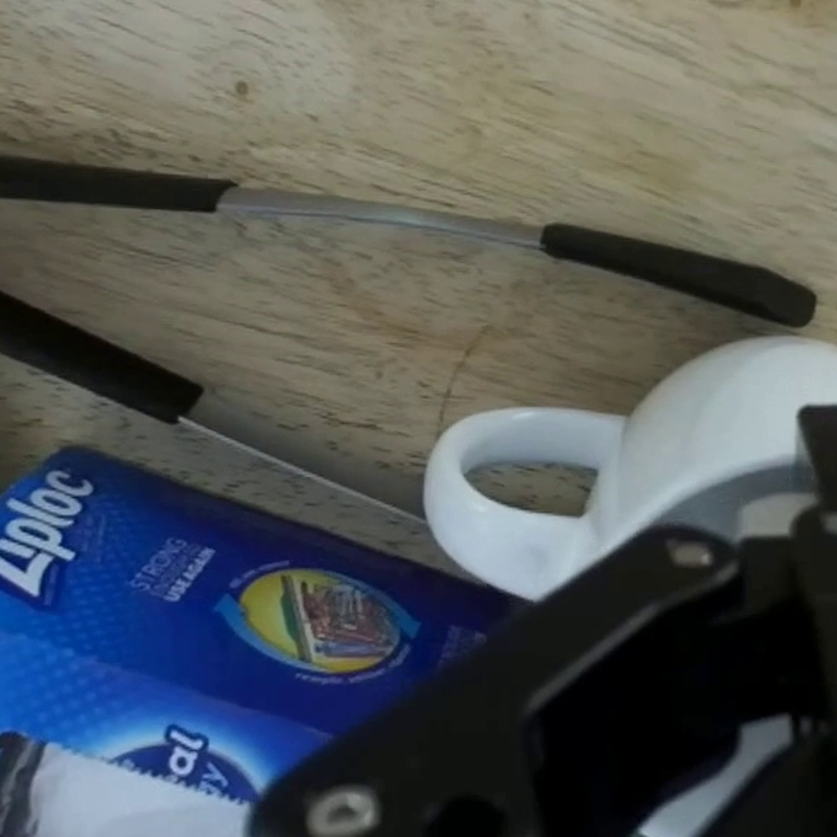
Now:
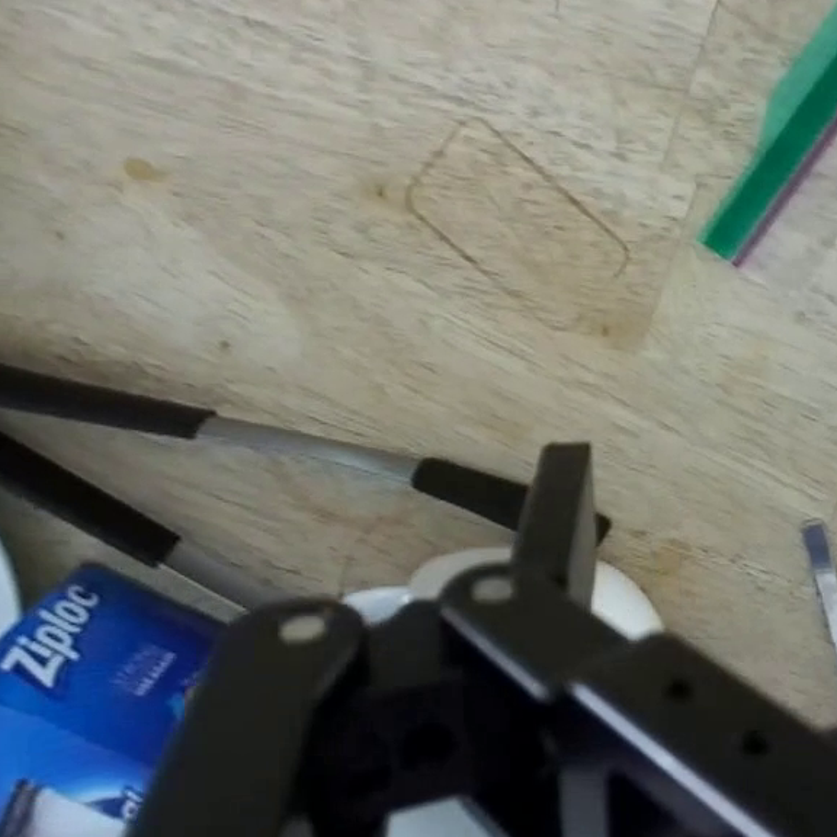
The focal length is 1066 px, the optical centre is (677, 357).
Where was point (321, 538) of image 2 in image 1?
[405, 371]
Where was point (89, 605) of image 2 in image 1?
[80, 494]
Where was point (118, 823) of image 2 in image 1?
[166, 782]
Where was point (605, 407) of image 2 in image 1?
[799, 121]
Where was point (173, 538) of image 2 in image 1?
[194, 390]
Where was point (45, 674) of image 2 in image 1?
[26, 579]
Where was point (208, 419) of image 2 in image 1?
[230, 189]
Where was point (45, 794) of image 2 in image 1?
[48, 760]
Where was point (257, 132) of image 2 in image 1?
out of view
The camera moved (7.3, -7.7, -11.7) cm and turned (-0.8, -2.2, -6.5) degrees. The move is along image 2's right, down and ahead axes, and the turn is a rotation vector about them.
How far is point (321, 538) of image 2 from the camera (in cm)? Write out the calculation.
Match in image 1: (405, 371)
Lens distortion: small
Corrected for the turn = (405, 371) rotated by (0.8, 2.2, 6.5) degrees = (449, 328)
Shift in y = 328 - 538 = -210 px
Pixels from centre = 328 - 357 = -29 px
Depth = (focal length * move down - pixels from centre * move ahead) / shift = (1066 * (-7.7) - (-29) * (-11.7)) / (-210) = (-8208.2 - 339.3) / (-210) = -8547.5 / (-210) = 40.7 cm
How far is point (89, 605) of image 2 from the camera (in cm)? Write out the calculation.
Match in image 1: (80, 494)
Lens distortion: small
Corrected for the turn = (80, 494) rotated by (0.8, 2.2, 6.5) degrees = (123, 412)
Shift in y = 412 - 605 = -193 px
Pixels from centre = 412 - 357 = 55 px
Depth = (focal length * move down - pixels from centre * move ahead) / shift = (1066 * (-7.7) - 55 * (-11.7)) / (-193) = (-8208.2 - (-643.5)) / (-193) = -7564.7 / (-193) = 39.2 cm
